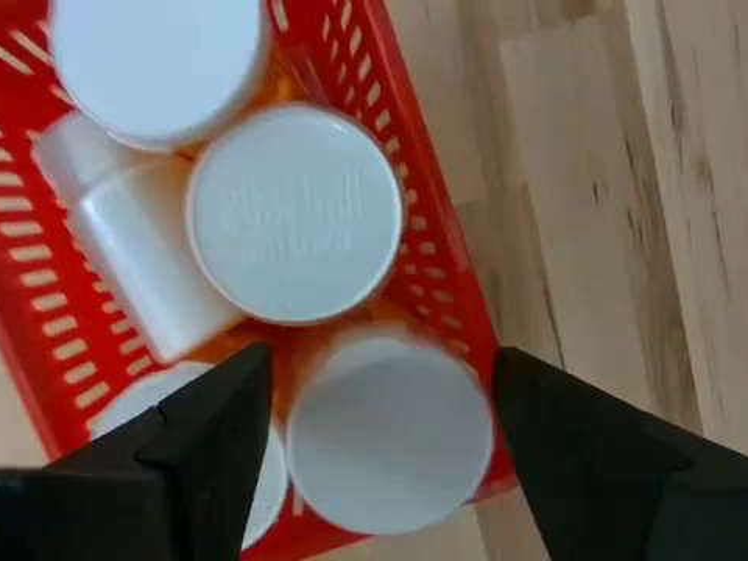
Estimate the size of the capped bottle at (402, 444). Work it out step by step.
Real size ≈ 4.5 cm
Edge pixels: (297, 391), (480, 483)
Size in pixels = √((480 - 297)² + (483 - 391)²) = 205 px
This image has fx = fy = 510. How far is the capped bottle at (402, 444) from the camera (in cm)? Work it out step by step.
Depth = focal length × real size / size in pixels = 510 × 4.5 / 205 = 11.2 cm
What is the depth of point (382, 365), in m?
0.11
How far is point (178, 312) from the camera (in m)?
0.13
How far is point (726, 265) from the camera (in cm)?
17.4
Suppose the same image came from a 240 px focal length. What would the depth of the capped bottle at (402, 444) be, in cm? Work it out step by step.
Depth = focal length × real size / size in pixels = 240 × 4.5 / 205 = 5.3 cm
